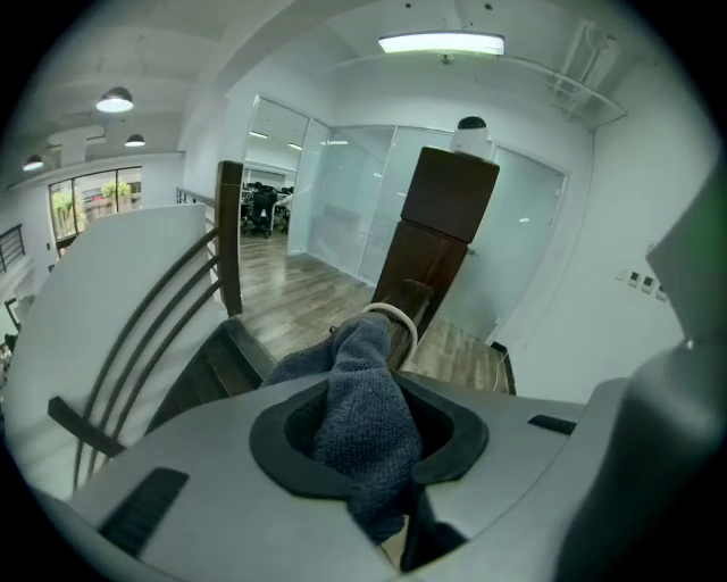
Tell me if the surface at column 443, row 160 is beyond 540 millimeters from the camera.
No

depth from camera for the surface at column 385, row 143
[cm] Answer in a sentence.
From where the picture was taken, the surface at column 385, row 143 is about 204 centimeters away.

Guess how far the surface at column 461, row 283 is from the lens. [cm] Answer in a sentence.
From the lens, the surface at column 461, row 283 is about 203 centimeters away.

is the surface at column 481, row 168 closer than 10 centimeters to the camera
No

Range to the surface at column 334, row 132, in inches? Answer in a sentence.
From the lens, the surface at column 334, row 132 is about 92 inches away.

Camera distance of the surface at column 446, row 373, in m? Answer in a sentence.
Relative to the camera, the surface at column 446, row 373 sits at a depth of 1.42 meters.

